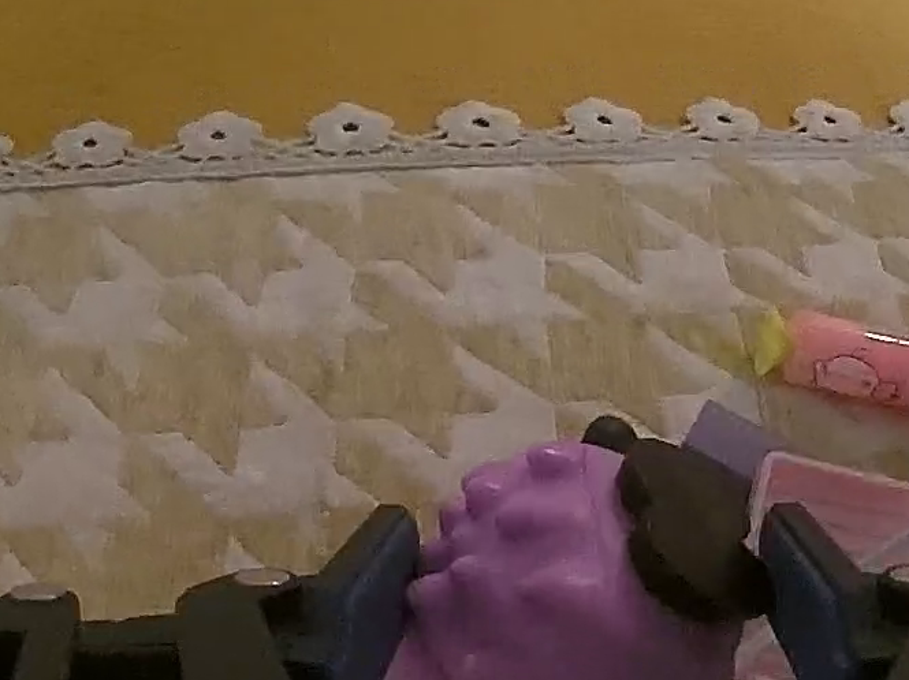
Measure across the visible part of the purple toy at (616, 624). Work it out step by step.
True span ≈ 4.4 cm
Edge pixels: (424, 571), (733, 657)
Span in pixels = √((733 - 424)² + (657 - 571)²) = 321 px
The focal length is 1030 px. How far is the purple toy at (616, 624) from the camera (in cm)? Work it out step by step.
Distance from the camera = focal length · true span / span in pixels = 1030 · 4.4 / 321 = 14.1 cm
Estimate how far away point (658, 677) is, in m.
0.130
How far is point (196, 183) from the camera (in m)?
0.242
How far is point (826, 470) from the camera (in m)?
0.181
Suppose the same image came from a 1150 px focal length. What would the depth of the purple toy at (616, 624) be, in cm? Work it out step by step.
Distance from the camera = focal length · true span / span in pixels = 1150 · 4.4 / 321 = 15.8 cm
